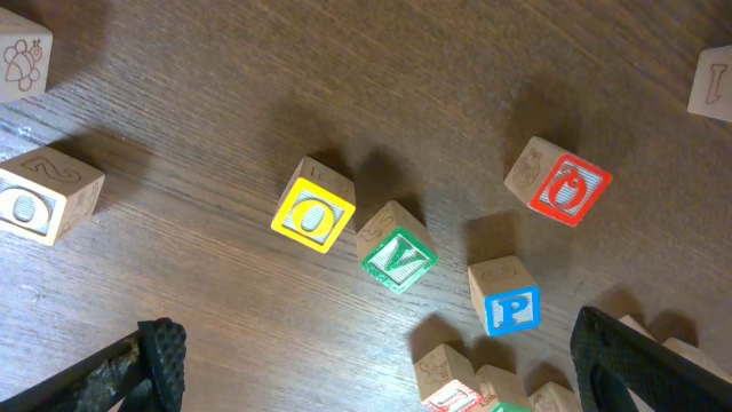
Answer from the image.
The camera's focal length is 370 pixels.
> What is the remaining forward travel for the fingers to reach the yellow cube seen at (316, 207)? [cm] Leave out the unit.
8.2
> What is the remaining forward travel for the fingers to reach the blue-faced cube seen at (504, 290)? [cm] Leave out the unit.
8.9
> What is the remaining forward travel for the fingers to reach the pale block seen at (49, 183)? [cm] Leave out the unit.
7.9
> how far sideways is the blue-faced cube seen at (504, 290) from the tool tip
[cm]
right: 7.5
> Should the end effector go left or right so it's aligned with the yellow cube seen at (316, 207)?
left
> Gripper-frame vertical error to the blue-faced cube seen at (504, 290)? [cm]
down: 5.6
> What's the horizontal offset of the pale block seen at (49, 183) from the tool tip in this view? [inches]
left: 5.5
